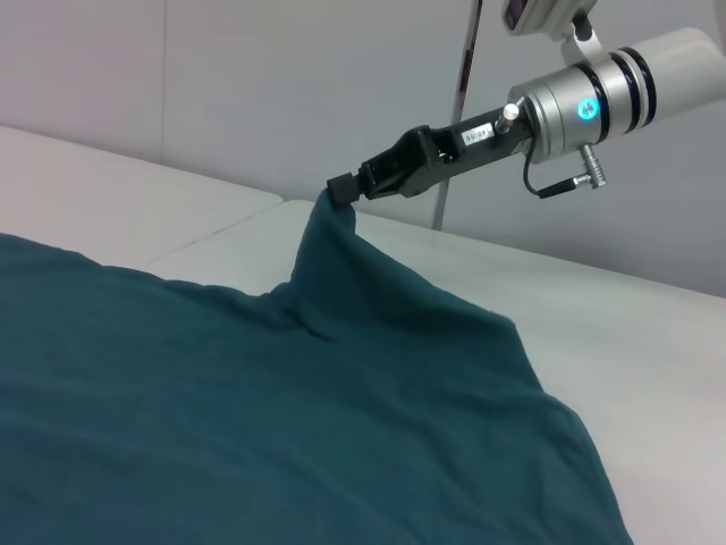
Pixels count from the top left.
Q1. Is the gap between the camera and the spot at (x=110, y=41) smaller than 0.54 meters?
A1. no

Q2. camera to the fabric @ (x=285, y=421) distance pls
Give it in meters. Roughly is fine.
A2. 0.41

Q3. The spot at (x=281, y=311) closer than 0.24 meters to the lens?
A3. no

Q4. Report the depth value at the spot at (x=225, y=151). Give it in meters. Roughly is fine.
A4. 0.90

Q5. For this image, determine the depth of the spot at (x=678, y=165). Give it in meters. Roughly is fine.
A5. 0.71

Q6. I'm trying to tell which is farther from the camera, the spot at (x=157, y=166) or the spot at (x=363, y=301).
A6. spot at (x=157, y=166)

